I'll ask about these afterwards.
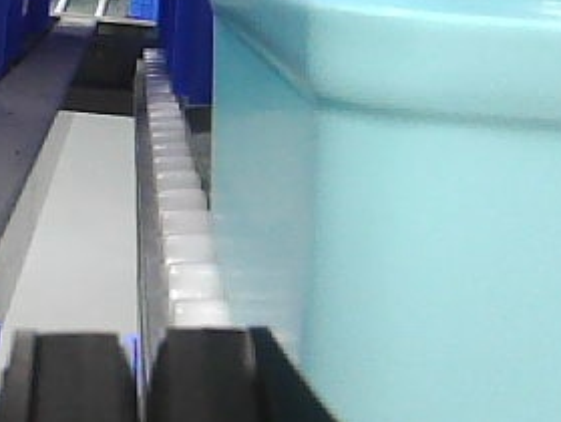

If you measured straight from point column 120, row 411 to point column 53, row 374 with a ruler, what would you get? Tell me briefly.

roughly 9 mm

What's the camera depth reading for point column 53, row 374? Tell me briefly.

101 mm from the camera.

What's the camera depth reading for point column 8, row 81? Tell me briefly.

Close to 663 mm.

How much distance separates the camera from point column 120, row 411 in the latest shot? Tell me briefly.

Its depth is about 96 mm.

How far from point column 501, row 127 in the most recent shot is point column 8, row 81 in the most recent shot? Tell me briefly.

524 mm

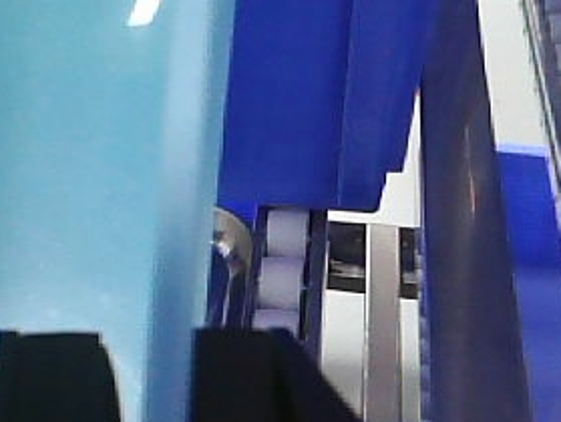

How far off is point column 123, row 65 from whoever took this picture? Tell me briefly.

Looks like 233 mm.

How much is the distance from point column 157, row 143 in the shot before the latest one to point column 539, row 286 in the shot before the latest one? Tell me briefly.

About 363 mm.

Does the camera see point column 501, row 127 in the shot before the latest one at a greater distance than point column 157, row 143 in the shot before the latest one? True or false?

false

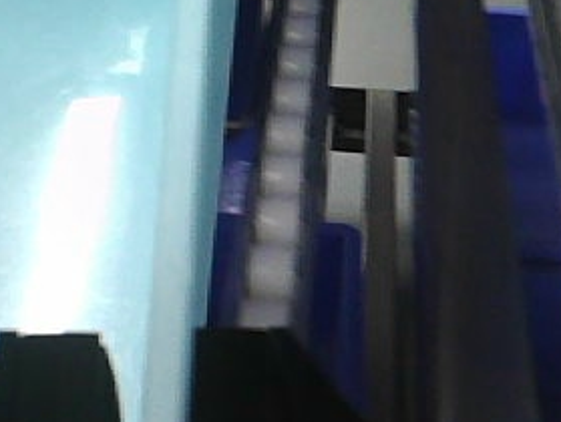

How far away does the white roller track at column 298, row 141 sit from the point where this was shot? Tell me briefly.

That's 559 mm.

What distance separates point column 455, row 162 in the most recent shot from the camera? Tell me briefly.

Roughly 514 mm from the viewpoint.

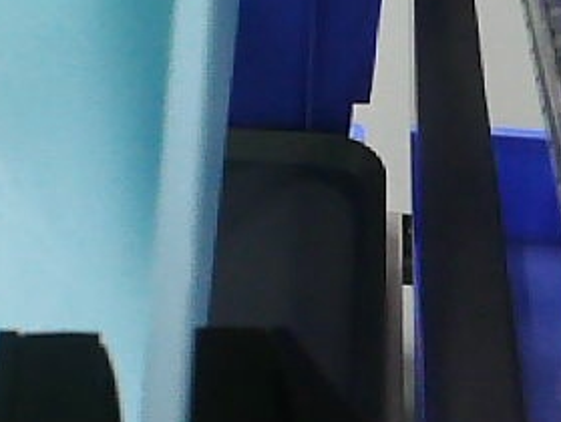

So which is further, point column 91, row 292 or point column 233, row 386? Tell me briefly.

Point column 91, row 292.

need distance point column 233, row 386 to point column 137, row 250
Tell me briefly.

roughly 125 mm

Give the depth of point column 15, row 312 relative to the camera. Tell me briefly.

Depth: 210 mm.

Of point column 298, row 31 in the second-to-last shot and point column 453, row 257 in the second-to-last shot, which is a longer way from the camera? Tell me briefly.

Point column 298, row 31 in the second-to-last shot is deeper.

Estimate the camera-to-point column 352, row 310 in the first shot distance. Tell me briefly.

I'd estimate 213 mm.

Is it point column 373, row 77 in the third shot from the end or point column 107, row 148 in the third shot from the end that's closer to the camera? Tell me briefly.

Point column 107, row 148 in the third shot from the end is closest.

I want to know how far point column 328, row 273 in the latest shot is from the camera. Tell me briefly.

The camera is 510 mm from point column 328, row 273 in the latest shot.

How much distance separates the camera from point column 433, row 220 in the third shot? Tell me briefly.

Looks like 480 mm.

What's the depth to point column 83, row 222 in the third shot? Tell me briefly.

I'd estimate 201 mm.

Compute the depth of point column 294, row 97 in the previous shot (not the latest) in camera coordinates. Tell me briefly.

588 mm.

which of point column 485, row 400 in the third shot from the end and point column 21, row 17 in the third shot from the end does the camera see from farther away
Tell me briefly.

The more distant is point column 485, row 400 in the third shot from the end.

